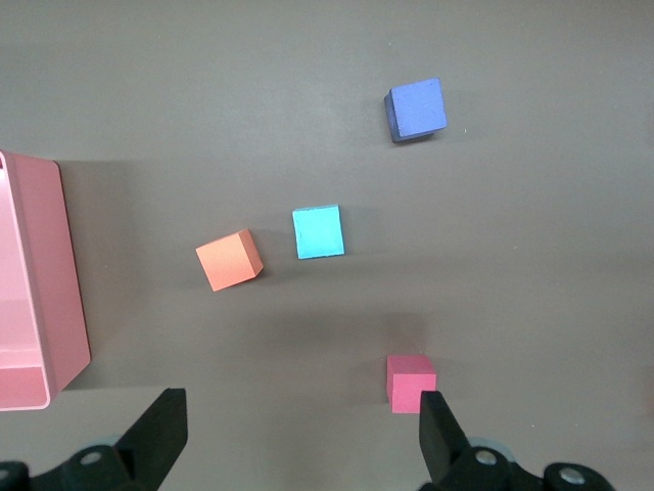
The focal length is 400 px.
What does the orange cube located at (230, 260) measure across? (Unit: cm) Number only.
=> 7.5
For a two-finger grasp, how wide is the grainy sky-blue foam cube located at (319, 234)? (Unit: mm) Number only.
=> 56
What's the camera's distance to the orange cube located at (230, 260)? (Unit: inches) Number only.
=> 19.7
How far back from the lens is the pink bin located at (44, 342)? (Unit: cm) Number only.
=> 48.3
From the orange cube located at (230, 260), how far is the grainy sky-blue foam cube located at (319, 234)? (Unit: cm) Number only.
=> 11.7
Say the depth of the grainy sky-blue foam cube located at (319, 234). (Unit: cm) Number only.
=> 49.7
